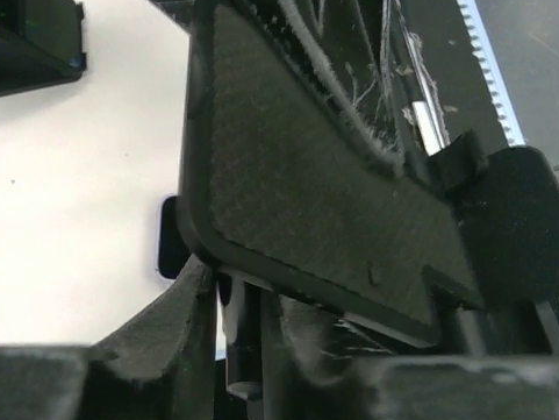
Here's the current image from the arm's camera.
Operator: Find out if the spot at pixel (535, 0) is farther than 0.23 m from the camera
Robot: Yes
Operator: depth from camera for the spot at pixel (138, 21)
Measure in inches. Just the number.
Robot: 18.3
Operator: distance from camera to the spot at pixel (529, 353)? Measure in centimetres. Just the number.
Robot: 12.4
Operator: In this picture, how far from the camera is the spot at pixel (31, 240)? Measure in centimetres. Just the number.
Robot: 42.2
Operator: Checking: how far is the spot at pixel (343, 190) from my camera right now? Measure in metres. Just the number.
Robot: 0.109
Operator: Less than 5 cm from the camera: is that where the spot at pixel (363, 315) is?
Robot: No
